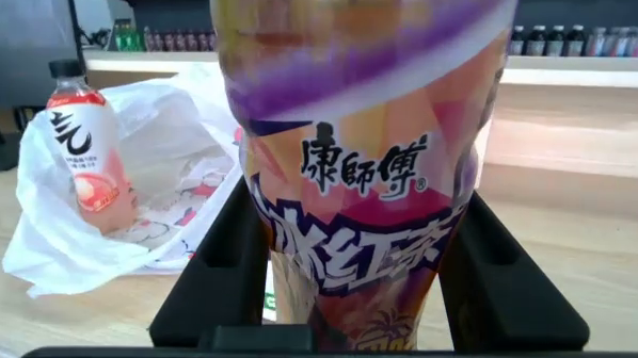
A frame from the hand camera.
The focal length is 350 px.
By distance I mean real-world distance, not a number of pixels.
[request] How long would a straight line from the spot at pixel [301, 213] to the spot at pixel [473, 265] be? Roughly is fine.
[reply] Estimated: 42 mm.
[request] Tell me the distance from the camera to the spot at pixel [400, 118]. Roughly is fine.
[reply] The spot at pixel [400, 118] sits about 64 mm away.
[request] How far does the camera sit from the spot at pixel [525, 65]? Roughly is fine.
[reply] Around 466 mm.
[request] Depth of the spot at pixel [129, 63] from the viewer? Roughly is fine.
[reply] I'd estimate 620 mm.
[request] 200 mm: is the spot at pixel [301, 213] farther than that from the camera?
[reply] Nope.
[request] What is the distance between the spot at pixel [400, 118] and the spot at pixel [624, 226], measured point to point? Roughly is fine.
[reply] They're about 502 mm apart.
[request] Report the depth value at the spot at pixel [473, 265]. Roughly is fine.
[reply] 82 mm, roughly.
